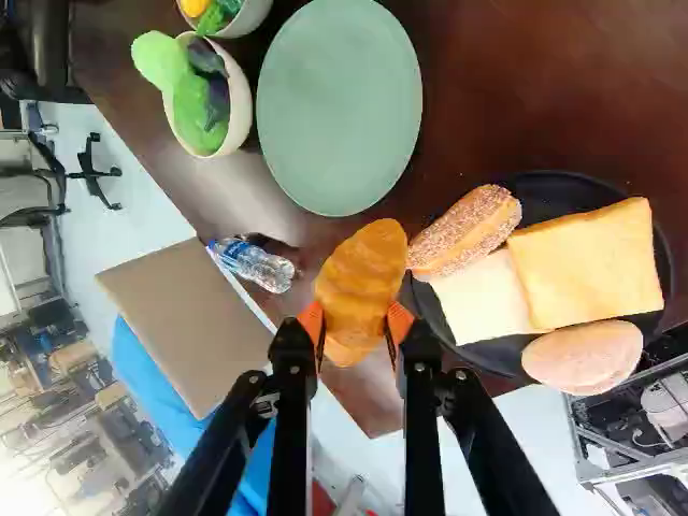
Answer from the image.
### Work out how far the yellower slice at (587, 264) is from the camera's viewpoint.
0.247 metres

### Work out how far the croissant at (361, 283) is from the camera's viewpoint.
0.166 metres

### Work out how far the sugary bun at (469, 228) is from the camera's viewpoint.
0.258 metres

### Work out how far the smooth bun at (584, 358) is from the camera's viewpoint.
0.253 metres

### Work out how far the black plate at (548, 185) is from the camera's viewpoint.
0.264 metres

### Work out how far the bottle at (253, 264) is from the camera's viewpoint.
0.455 metres

